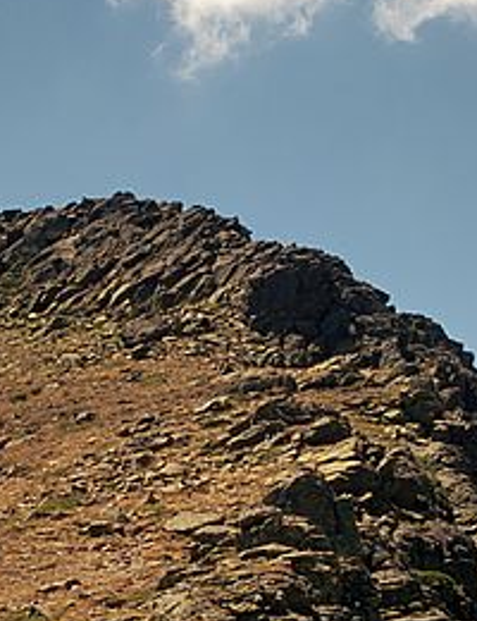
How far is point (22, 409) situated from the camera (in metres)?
59.8

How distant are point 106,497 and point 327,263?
131 ft

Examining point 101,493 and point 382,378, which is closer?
point 101,493

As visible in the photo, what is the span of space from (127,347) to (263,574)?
4207 centimetres

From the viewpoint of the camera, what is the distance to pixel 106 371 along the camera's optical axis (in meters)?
64.3

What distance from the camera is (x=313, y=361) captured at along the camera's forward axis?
6361 centimetres

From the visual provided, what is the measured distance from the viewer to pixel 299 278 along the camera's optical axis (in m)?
74.9

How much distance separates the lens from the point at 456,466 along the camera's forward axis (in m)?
47.5

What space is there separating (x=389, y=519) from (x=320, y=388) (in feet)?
62.9

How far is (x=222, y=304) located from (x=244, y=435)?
103 feet

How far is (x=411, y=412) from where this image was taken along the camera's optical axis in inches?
2071

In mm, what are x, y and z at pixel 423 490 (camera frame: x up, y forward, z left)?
(-6263, 41972, -6422)

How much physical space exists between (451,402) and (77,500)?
21.8 metres

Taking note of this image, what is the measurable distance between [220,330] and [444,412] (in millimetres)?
19673

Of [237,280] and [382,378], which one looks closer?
[382,378]

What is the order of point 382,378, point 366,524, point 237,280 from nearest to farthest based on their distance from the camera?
point 366,524
point 382,378
point 237,280

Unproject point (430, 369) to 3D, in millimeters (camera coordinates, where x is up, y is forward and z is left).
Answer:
(-2919, 60316, -9540)

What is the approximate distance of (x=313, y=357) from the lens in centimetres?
6419

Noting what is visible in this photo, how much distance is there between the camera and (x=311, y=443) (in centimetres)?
4279

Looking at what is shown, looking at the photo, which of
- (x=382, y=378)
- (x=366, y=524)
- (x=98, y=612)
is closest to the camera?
(x=98, y=612)

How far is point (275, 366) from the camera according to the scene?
2429 inches

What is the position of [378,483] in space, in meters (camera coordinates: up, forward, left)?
(-5.73, 40.02, -4.62)

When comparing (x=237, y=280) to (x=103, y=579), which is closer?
(x=103, y=579)
